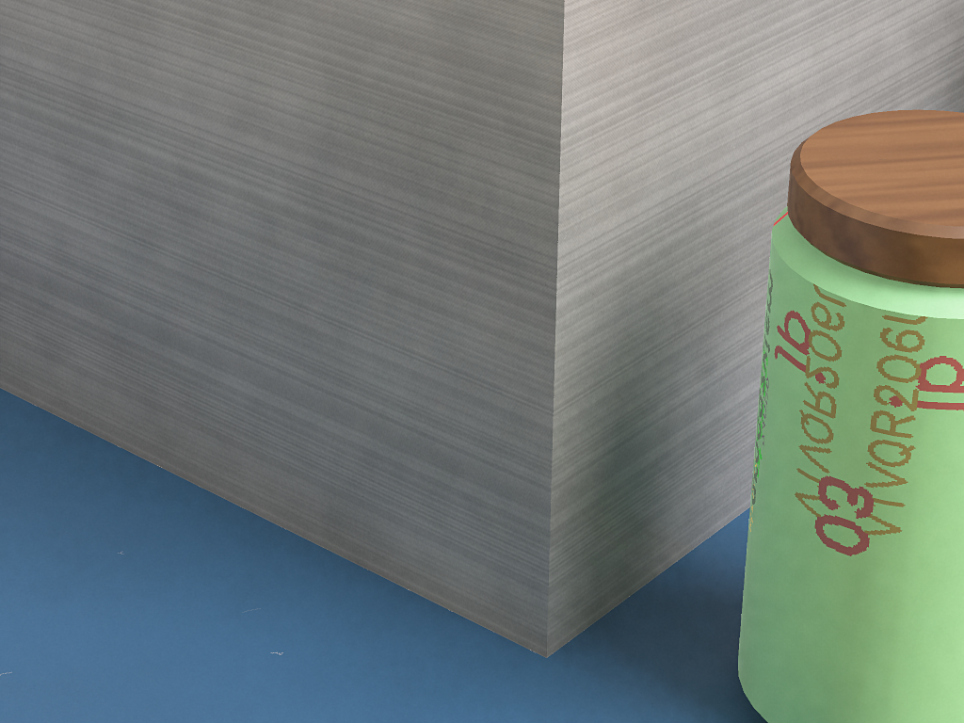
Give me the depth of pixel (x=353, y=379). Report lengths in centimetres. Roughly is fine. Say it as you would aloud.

sixty centimetres

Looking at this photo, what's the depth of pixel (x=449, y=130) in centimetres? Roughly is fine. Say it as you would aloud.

fifty-four centimetres

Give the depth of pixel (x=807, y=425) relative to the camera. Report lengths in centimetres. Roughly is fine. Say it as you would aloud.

fifty-one centimetres

